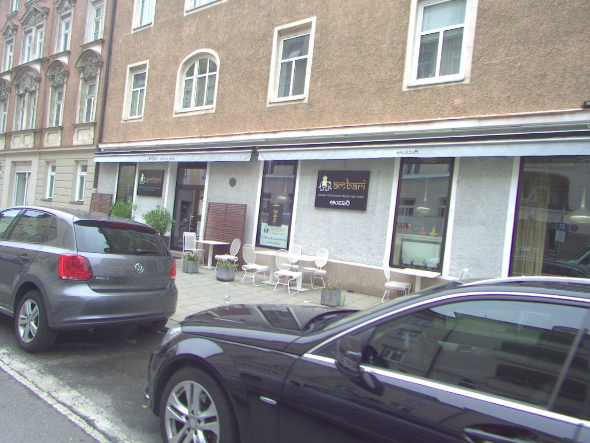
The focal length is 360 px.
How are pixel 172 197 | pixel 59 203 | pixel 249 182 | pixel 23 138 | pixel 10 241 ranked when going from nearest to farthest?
pixel 10 241
pixel 249 182
pixel 172 197
pixel 59 203
pixel 23 138

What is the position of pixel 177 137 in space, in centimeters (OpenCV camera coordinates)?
(-403, -274, 1228)

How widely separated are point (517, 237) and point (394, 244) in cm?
232

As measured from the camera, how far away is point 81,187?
52.6ft

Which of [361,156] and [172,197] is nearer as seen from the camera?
[361,156]

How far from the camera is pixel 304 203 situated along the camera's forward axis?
31.6 ft

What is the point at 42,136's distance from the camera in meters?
17.4

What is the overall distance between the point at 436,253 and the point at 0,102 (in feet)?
81.3

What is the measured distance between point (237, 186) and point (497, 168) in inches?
262

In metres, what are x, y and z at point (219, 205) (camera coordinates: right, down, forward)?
(-2.29, -0.46, 10.90)

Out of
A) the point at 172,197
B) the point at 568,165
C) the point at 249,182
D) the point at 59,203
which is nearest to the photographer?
the point at 568,165

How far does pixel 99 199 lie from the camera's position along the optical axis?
1451 cm

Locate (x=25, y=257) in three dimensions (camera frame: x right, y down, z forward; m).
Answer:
(-2.88, 0.37, 3.72)

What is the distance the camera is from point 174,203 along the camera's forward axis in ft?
41.6

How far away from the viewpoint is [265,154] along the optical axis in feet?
32.7

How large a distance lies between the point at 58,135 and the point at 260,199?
12.3 m

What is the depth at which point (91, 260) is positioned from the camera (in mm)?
3530

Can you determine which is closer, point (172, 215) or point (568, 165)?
point (568, 165)

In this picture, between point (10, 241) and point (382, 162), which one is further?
point (382, 162)

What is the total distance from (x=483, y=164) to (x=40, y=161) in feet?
62.9

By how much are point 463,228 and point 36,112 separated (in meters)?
20.0

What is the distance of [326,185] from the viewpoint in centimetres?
927

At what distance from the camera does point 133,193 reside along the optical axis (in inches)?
522
